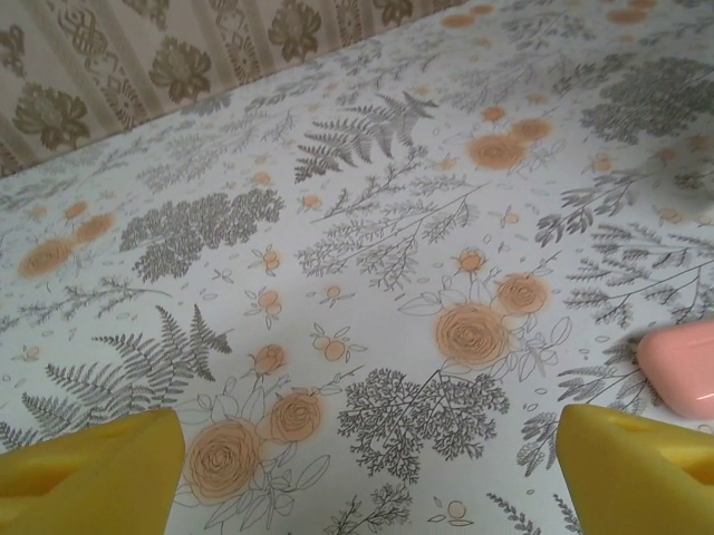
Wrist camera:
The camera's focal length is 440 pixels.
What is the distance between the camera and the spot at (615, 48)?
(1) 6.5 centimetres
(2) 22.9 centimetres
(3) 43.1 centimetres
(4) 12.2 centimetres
(3)
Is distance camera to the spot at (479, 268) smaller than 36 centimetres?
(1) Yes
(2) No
(1)
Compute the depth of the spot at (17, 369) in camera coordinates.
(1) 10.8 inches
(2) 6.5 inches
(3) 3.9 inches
(1)
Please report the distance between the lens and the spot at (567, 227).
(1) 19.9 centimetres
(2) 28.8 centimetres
(2)
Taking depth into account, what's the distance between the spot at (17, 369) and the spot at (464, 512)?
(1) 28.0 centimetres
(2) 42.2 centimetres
(1)
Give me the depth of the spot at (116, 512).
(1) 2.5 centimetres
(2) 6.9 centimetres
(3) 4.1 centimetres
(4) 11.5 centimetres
(2)
